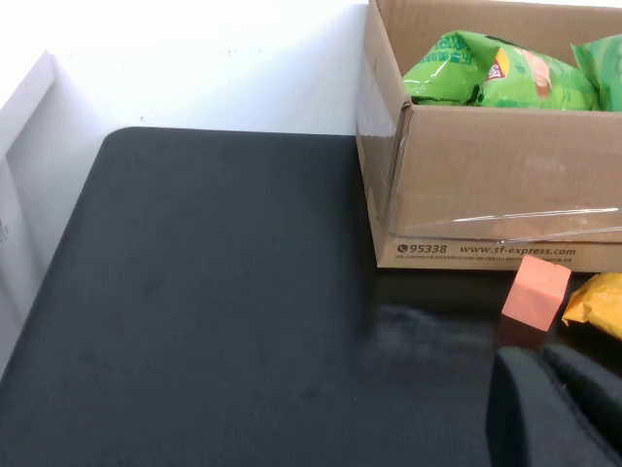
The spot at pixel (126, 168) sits 60.4 centimetres from the camera.
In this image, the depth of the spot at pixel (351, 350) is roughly 43.3 centimetres.
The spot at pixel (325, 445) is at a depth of 37.3 centimetres.
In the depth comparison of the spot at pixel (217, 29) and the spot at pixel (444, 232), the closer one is the spot at pixel (444, 232).
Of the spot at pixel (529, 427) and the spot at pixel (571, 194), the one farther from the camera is the spot at pixel (571, 194).
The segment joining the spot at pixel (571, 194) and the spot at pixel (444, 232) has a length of 9.6 centimetres.
